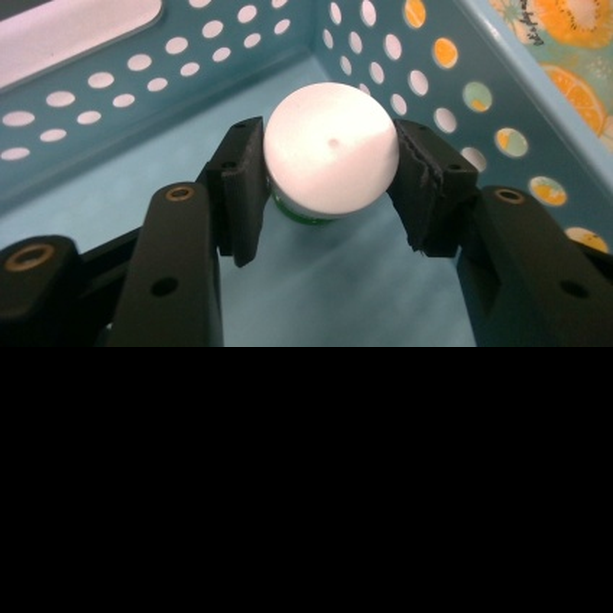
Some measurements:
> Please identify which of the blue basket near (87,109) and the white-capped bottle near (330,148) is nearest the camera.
The white-capped bottle.
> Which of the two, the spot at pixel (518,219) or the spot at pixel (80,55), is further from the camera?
The spot at pixel (80,55).
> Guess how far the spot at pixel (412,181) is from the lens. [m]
0.084 metres.
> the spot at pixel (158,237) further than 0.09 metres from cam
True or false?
False.
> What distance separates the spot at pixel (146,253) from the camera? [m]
0.056 metres.
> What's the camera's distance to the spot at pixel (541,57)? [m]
0.167 metres.
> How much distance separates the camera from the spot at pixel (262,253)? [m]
0.137 metres.
